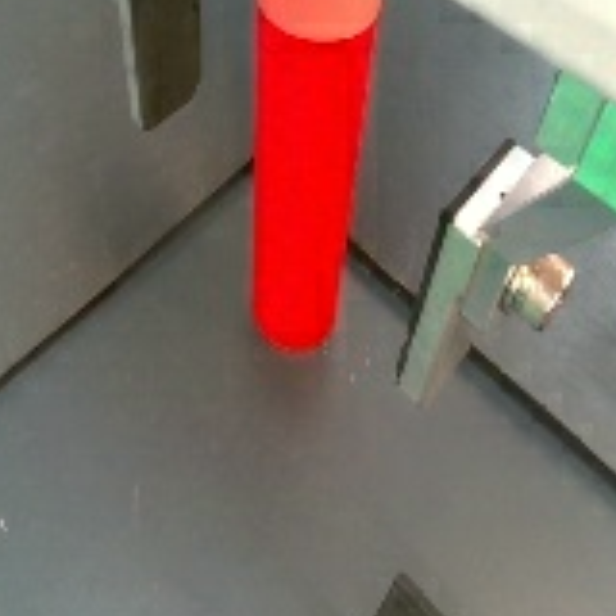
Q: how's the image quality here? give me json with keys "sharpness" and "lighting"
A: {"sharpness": "soft, a bit blurry", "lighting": "fairly even"}
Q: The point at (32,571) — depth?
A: roughly 10.7in
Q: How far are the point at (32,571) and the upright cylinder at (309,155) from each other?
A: roughly 7.6in
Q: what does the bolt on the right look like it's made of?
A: shiny metal
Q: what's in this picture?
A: a bright red cylinder stands in the corner of a dark grey enclosure, with gripper-like parts, a bolt and some green pieces around it.
